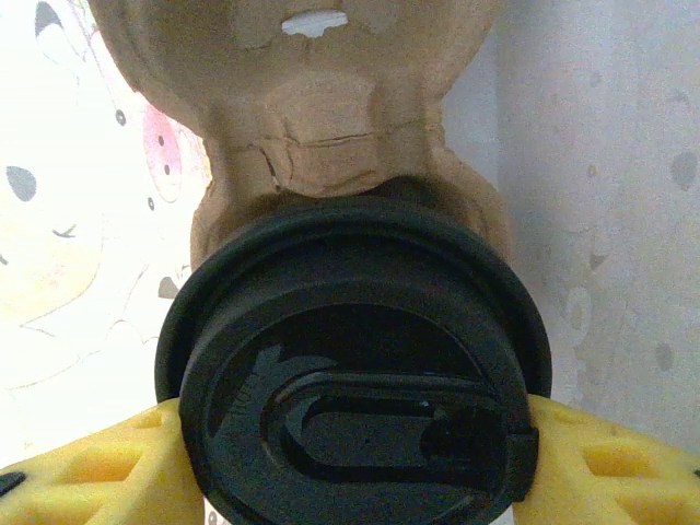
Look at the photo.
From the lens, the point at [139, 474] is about 6 cm away.
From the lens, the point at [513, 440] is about 8 cm away.
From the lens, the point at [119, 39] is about 11 cm away.
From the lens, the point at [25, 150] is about 9 cm away.
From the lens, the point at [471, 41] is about 11 cm away.
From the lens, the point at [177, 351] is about 9 cm away.
